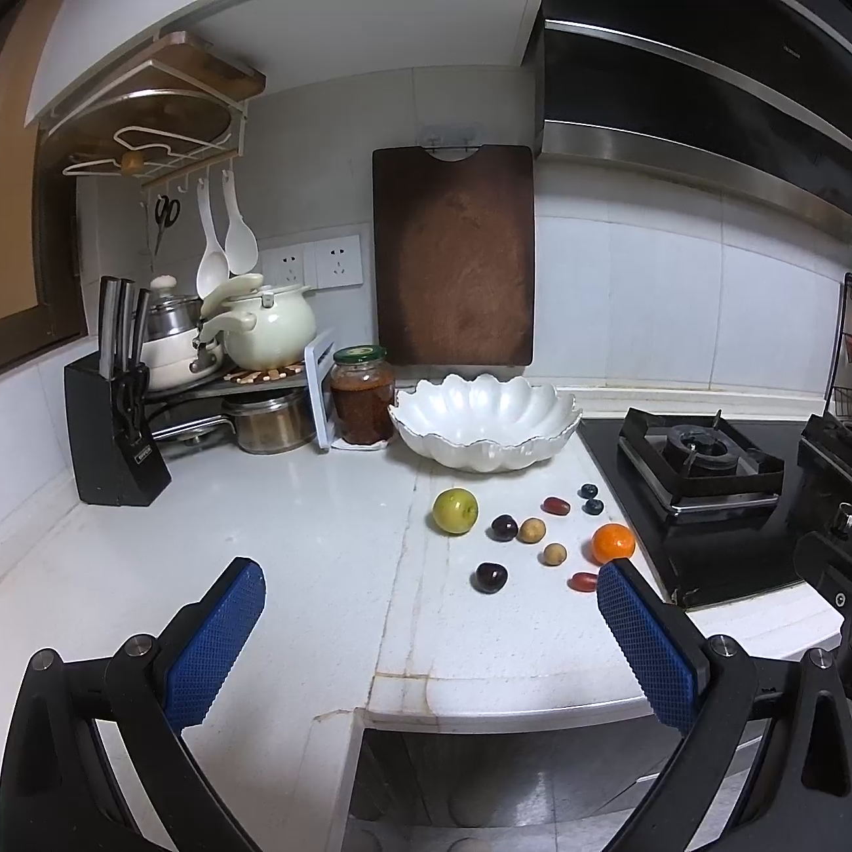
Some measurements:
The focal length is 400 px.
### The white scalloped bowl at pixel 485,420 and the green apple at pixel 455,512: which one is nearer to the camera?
Looks like the green apple.

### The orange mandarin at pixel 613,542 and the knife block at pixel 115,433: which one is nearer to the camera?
Looks like the orange mandarin.

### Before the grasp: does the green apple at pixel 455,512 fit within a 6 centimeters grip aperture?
yes

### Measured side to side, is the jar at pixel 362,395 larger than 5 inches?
no

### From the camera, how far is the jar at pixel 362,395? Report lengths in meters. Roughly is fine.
It's roughly 0.59 meters from the lens.

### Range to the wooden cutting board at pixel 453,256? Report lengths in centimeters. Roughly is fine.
Close to 61 centimeters.

